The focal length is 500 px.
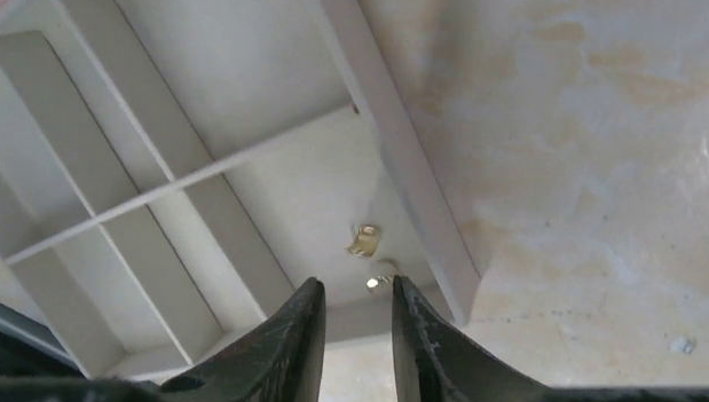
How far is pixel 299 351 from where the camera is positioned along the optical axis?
0.09 meters

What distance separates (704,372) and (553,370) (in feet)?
0.17

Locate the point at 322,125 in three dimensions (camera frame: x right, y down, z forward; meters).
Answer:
(-0.010, -0.023, 0.151)

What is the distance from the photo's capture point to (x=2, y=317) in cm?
33.0

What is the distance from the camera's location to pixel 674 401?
32mm

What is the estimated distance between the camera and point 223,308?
0.24m

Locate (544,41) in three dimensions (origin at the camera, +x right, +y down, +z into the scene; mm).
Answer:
(56, -47, 146)

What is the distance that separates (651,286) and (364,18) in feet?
0.43

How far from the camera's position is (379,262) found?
0.641ft

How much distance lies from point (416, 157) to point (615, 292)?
0.09 meters

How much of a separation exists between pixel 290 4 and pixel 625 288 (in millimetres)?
150

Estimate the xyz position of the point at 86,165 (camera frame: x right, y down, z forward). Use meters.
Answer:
(-0.112, -0.015, 0.211)

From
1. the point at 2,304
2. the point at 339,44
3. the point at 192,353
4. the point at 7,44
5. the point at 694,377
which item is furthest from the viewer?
the point at 2,304

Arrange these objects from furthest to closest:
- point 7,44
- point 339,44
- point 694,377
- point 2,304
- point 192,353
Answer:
point 2,304, point 192,353, point 7,44, point 694,377, point 339,44

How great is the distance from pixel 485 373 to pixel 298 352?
0.03 metres

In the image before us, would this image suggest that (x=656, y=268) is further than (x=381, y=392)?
No

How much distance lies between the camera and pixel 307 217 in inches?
7.87

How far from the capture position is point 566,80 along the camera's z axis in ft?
0.48

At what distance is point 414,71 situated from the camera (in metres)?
0.16

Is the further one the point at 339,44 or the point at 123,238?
the point at 123,238

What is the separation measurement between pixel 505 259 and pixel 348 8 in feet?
0.33

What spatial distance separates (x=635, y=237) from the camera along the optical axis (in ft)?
0.52

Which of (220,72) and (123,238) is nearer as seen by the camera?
(220,72)
